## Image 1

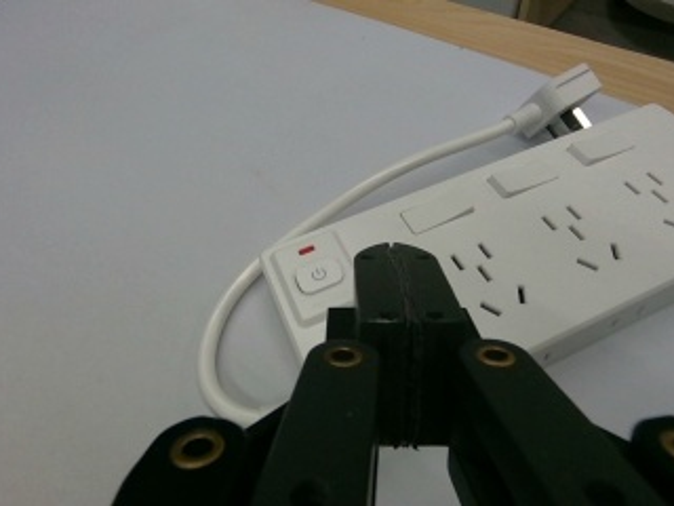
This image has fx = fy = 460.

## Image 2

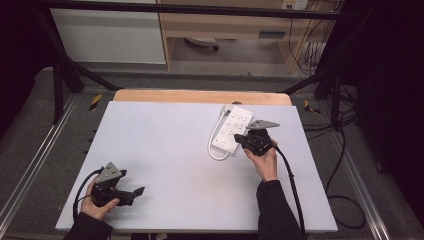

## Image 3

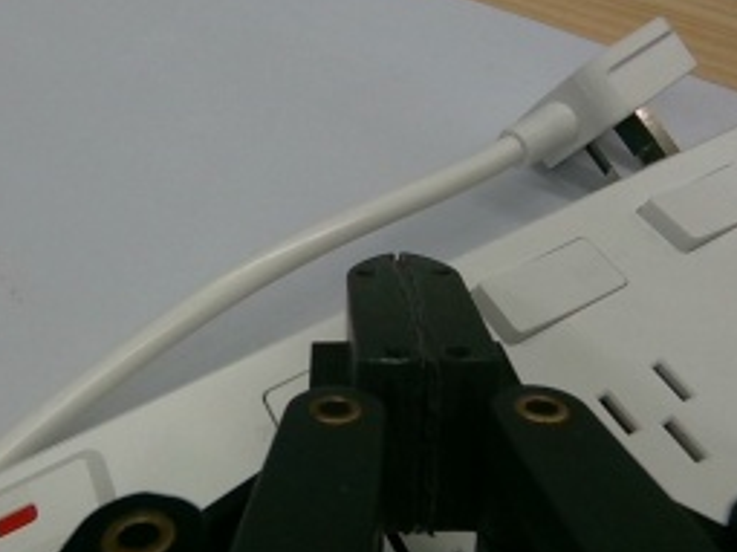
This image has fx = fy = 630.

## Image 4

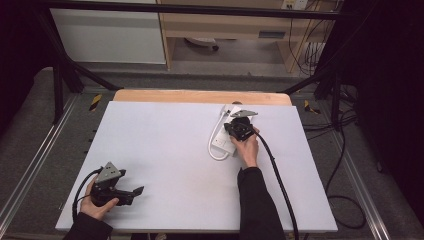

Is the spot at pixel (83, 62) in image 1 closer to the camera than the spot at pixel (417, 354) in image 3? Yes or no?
No

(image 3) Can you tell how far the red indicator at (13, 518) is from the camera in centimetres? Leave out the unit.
9.6

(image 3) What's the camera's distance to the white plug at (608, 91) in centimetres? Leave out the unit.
14.9

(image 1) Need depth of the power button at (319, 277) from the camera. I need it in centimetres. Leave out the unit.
17.8

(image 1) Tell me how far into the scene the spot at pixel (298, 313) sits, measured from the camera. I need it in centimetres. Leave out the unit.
17.1

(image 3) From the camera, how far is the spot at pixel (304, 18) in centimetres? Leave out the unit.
22.6

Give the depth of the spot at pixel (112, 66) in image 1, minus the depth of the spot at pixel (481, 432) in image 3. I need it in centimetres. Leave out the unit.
27.0

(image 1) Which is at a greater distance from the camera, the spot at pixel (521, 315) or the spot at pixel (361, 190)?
spot at pixel (361, 190)

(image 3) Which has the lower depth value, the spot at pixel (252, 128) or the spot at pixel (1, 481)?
spot at pixel (1, 481)

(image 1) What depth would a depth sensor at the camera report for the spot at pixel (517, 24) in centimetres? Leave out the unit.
36.6

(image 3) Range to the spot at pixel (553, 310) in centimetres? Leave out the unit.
12.1

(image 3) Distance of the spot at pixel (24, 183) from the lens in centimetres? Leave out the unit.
17.8

